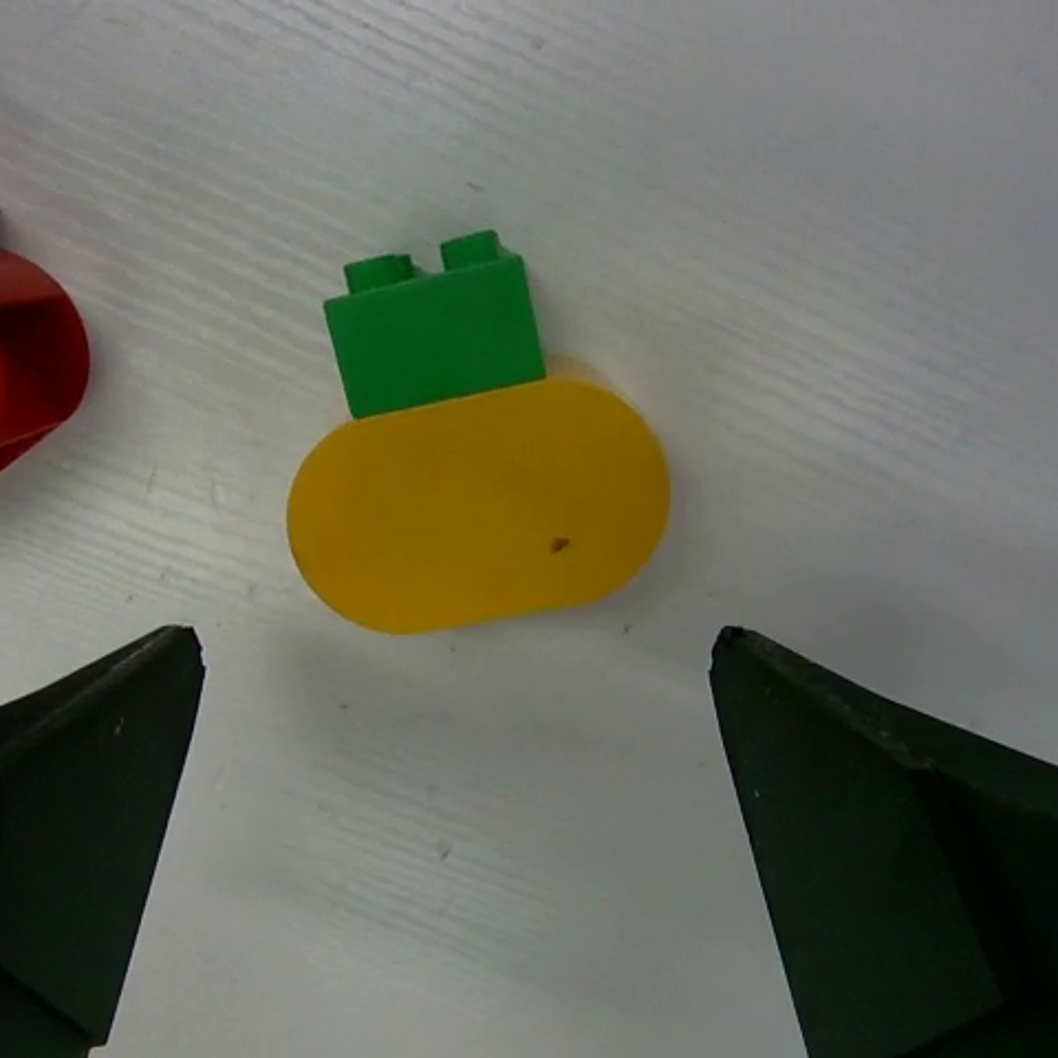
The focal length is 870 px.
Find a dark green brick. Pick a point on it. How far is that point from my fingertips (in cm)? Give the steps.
Where the fingertips would meet: at (451, 647), depth ≈ 14.9 cm
Dark green brick: at (422, 340), depth ≈ 13.3 cm
Forward = object depth - fingertip depth = 13.3 - 14.9 = -1.6 cm
Right of the fingertips ≈ -0.4 cm
Down from the fingertips ≈ -4.9 cm
Distance = sqrt(forward^2 + right^2 + down^2) = sqrt((-1.6)^2 + (-0.4)^2 + (-4.9)^2) = 5.2 cm
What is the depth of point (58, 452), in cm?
17.5
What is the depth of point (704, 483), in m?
0.168
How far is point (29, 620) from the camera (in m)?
0.187
